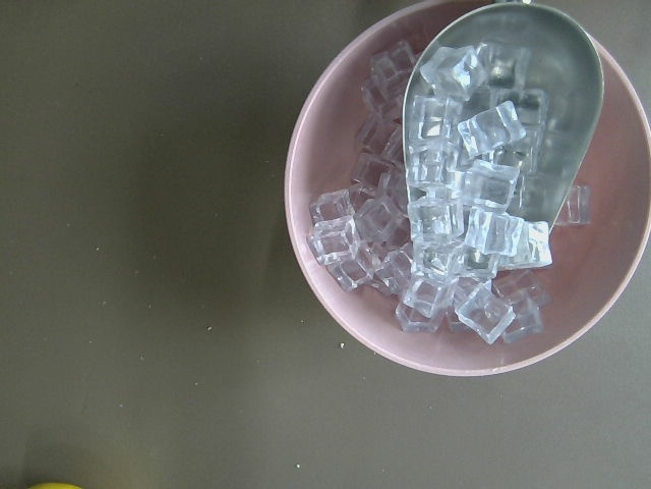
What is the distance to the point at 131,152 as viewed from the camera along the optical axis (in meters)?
0.33

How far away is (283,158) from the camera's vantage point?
33.6 cm

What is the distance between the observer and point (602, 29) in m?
0.34

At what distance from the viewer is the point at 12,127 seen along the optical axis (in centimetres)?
32.4

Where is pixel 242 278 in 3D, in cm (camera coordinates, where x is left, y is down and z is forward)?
(6.1, 2.6, 34.3)

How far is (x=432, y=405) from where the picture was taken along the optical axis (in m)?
0.36

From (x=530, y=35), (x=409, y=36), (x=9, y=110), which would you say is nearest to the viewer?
(x=530, y=35)

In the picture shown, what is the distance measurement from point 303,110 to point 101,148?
173 mm

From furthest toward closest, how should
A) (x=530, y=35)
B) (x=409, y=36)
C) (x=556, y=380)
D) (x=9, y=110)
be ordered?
(x=556, y=380) → (x=9, y=110) → (x=409, y=36) → (x=530, y=35)

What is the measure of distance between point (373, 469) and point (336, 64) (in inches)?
11.57

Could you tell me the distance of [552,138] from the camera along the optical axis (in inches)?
9.99

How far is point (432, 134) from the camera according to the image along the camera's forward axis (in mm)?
249

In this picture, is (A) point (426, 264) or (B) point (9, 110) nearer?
(A) point (426, 264)

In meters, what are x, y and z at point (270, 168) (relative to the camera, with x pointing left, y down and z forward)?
(0.041, -0.053, 0.336)

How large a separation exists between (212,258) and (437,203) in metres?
0.17

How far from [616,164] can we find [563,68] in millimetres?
73

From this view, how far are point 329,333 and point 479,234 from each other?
0.14 metres

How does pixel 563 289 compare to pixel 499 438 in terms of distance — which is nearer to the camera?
pixel 563 289

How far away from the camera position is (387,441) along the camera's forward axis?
361 millimetres

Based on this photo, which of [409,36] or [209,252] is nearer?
[409,36]

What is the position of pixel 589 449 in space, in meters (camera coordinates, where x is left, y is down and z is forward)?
(-0.207, 0.163, 0.370)

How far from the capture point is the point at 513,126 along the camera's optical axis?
0.24m

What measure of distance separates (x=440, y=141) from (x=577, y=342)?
217 millimetres
